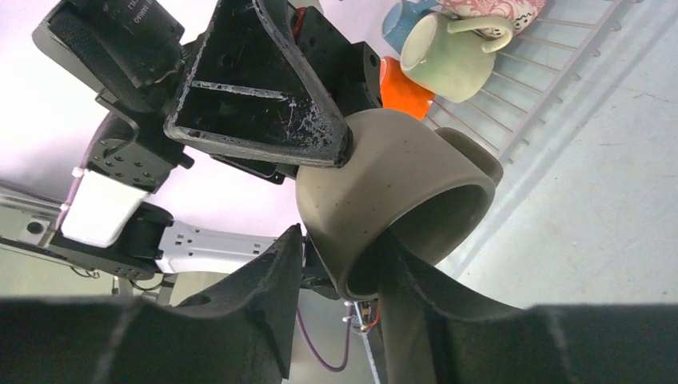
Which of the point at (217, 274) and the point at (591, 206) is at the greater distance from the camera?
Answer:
the point at (217, 274)
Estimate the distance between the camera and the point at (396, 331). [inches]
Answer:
Estimated at 3.6 inches.
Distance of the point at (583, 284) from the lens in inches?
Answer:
Roughly 11.9 inches.
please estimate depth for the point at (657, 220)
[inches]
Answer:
10.6 inches, roughly.
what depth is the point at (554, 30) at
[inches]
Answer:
I'd say 16.2 inches.
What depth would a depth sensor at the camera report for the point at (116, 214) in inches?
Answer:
Around 13.9 inches.
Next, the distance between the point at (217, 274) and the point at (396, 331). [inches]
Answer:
Just about 25.5 inches.
